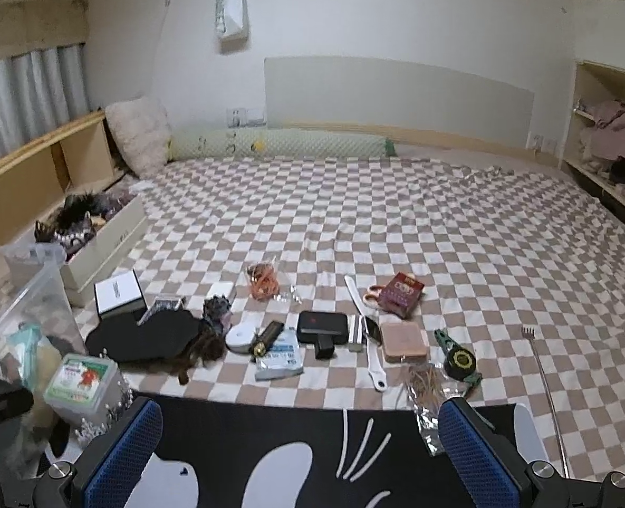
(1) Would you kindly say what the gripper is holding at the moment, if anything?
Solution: It isn't holding anything.
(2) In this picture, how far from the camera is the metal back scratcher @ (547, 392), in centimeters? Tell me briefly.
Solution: That's 34.6 cm.
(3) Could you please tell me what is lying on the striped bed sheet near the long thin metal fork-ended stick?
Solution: The bed sheet is actually checkered rather than striped, and a green and black tape-measure-like item lies near that stick.
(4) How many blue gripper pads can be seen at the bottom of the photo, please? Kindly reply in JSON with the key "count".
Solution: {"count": 2}
